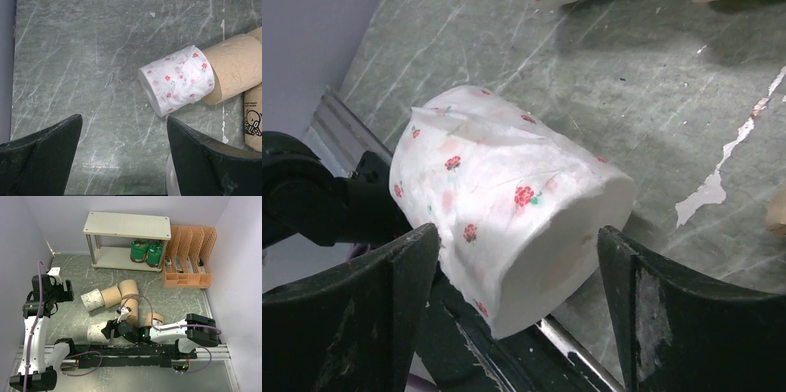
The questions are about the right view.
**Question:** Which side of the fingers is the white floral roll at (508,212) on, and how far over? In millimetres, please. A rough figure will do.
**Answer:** Roughly 7 millimetres left for the white floral roll at (508,212).

